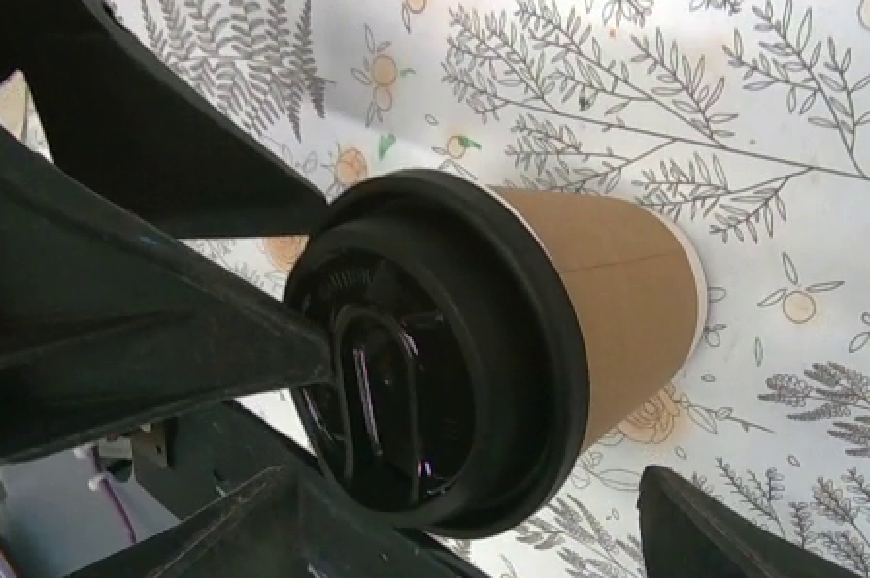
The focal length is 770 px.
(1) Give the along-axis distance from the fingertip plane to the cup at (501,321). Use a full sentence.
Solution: The along-axis distance from the fingertips to the cup at (501,321) works out to 1 in.
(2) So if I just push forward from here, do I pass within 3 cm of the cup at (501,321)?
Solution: yes
